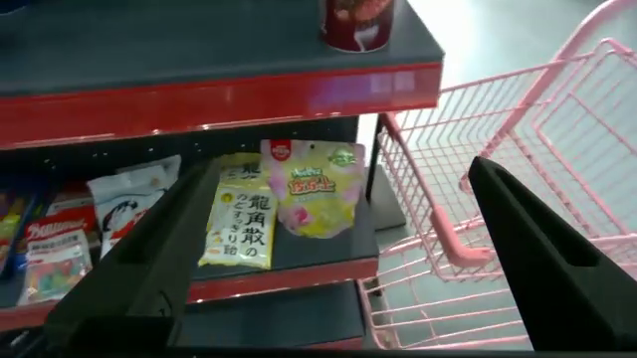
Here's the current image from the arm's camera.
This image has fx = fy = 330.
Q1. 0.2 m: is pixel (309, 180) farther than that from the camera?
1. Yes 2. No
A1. 1.

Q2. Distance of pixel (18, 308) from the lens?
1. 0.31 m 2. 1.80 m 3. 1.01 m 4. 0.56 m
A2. 4.

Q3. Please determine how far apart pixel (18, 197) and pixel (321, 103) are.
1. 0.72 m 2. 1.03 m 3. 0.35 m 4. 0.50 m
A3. 1.

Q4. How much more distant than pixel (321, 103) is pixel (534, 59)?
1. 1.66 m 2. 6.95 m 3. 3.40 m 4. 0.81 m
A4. 1.

